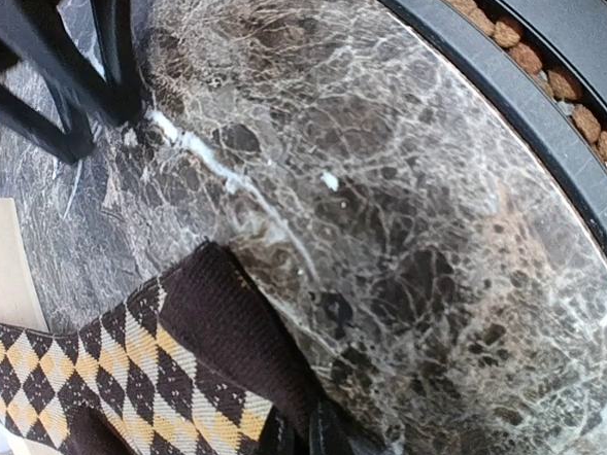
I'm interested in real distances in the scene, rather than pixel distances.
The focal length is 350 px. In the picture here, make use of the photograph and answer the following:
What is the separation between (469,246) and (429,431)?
0.164 ft

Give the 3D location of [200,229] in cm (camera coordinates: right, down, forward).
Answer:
(-3.4, 0.0, 11.2)

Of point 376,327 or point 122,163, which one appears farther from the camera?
point 122,163

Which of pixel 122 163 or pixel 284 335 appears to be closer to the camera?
pixel 284 335

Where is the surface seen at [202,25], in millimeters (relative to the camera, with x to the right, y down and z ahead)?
(-35, -71, 107)

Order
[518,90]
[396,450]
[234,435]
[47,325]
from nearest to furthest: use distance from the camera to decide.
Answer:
[518,90] → [396,450] → [234,435] → [47,325]

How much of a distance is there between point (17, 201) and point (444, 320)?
32.2 cm

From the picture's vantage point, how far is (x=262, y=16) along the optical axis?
94mm

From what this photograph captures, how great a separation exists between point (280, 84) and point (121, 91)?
59 mm

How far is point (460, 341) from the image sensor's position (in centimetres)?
7.4

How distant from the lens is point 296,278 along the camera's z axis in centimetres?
9.5

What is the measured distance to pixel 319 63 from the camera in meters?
0.086

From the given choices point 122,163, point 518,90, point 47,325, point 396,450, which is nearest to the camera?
point 518,90

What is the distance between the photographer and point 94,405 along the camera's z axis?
0.509 feet

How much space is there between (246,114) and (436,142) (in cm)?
5.5

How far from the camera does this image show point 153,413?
0.428ft

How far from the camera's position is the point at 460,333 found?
0.243 ft

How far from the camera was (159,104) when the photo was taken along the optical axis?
4.72 inches

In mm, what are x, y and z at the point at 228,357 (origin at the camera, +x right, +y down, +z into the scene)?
(-20, 34, 88)

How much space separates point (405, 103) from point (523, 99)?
2.7 cm

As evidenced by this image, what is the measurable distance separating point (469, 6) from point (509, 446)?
11.1cm

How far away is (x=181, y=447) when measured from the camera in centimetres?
12.4
